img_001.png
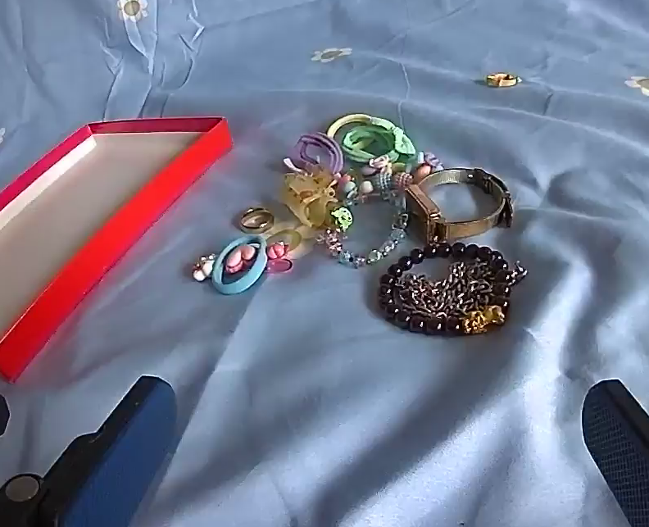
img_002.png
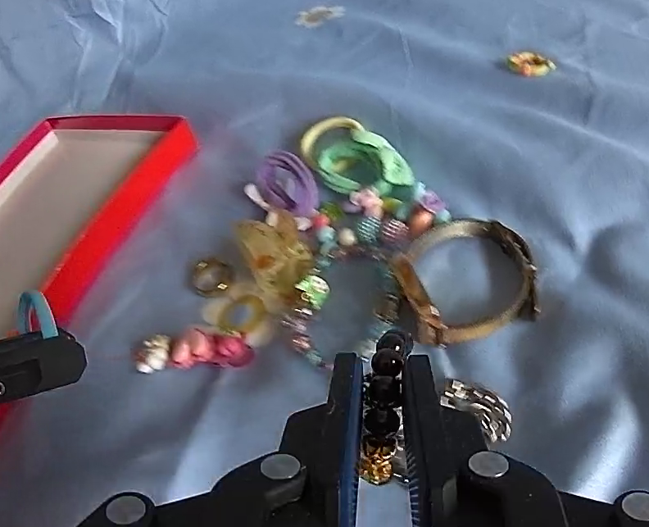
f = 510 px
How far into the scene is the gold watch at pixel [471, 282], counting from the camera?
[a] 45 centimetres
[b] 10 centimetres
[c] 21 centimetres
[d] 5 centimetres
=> c
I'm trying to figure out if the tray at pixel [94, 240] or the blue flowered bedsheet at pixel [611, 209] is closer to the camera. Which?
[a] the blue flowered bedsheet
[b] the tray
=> a
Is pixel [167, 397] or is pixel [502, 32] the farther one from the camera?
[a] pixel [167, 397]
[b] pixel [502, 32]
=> b
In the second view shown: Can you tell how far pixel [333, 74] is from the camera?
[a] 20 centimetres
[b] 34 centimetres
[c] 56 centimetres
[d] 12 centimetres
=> b
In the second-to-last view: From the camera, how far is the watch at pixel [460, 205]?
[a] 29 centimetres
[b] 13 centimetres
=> a
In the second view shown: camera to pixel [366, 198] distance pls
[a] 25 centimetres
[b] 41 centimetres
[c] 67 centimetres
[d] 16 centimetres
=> a
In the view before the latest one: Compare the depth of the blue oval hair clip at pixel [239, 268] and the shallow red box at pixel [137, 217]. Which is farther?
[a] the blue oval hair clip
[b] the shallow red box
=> b
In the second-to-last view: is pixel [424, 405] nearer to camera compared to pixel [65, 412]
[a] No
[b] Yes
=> b
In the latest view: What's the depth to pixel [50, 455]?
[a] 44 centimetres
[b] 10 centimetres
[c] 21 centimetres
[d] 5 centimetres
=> c
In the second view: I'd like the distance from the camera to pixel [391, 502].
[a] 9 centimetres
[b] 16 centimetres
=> b
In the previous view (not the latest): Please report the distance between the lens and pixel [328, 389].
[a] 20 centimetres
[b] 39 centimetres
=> a
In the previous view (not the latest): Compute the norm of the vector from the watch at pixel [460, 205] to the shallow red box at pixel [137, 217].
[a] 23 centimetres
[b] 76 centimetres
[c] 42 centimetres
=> a
